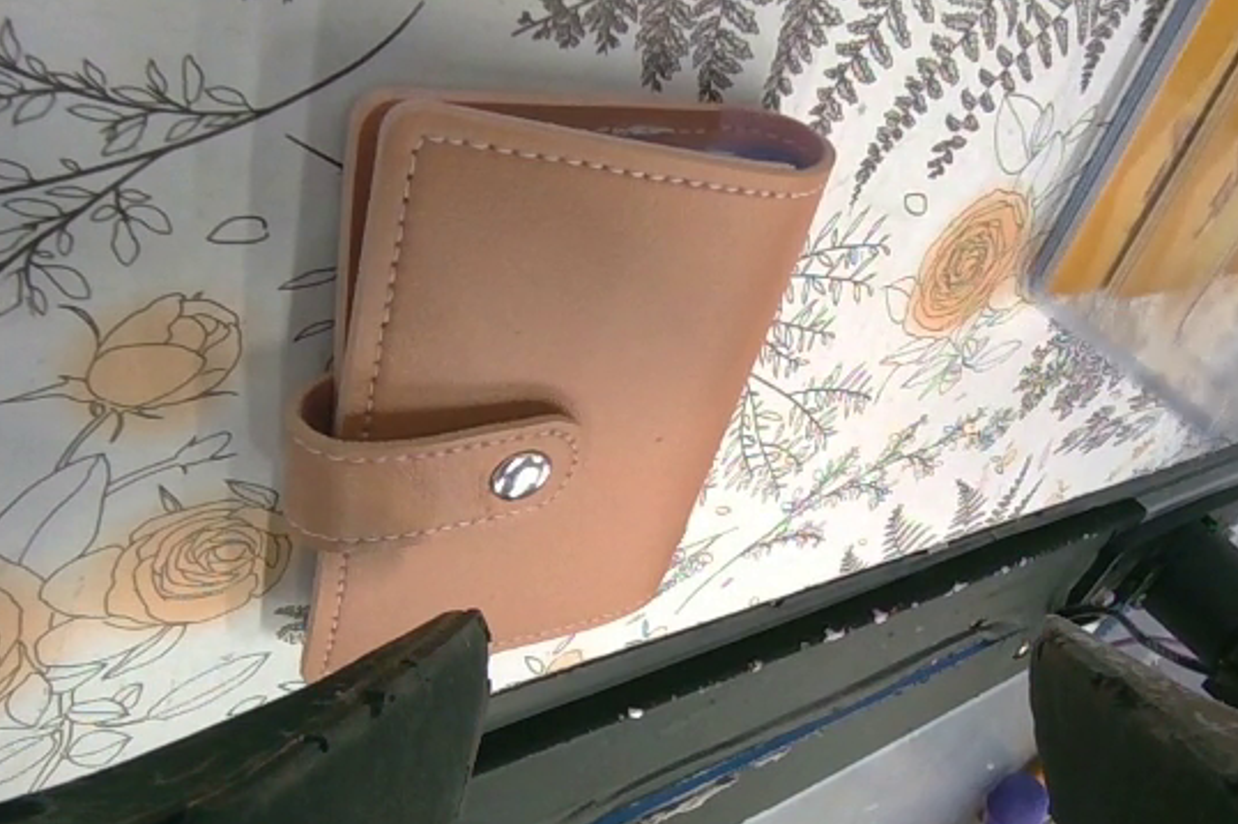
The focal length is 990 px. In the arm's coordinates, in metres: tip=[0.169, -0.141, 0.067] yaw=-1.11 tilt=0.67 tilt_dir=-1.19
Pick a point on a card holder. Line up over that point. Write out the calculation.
Card holder: pixel (574, 231)
Going straight down, the gripper lands at: (598, 461)
Gap right in the picture ≈ 0.003 m
Gap up in the picture ≈ 0.047 m
Picture right, in the arm's axes = (cos(yaw), sin(yaw)) = (cos(-1.11), sin(-1.11)) = (0.445, -0.896)
Picture up, in the arm's axes = (-sin(yaw), cos(yaw)) = (0.896, 0.445)
Move = gap right × picture right + gap up × picture up = 0.003 × (0.445, -0.896) + 0.047 × (0.896, 0.445) = (0.043, 0.018) m
New position = tip + move = (0.169, -0.141) + (0.043, 0.018) = (0.212, -0.123) m
Distance to move = √(0.043² + 0.018²) = 0.047 m
Lined up before the move (within 0.02 m)? 0.047 ≥ 0.02, so no
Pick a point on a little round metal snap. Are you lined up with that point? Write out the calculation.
Little round metal snap: pixel (518, 477)
Going straight down, the gripper lands at: (598, 461)
Gap right in the picture ≈ -0.014 m
Gap up in the picture ≈ 0.009 m
Picture right, in the arm's axes = (cos(yaw), sin(yaw)) = (cos(-1.11), sin(-1.11)) = (0.445, -0.896)
Picture up, in the arm's axes = (-sin(yaw), cos(yaw)) = (0.896, 0.445)
Move = gap right × picture right + gap up × picture up = -0.014 × (0.445, -0.896) + 0.009 × (0.896, 0.445) = (0.002, 0.017) m
New position = tip + move = (0.169, -0.141) + (0.002, 0.017) = (0.171, -0.124) m
Distance to move = √(0.002² + 0.017²) = 0.017 m
Lined up (within 0.02 m)? 0.017 < 0.02, so yes
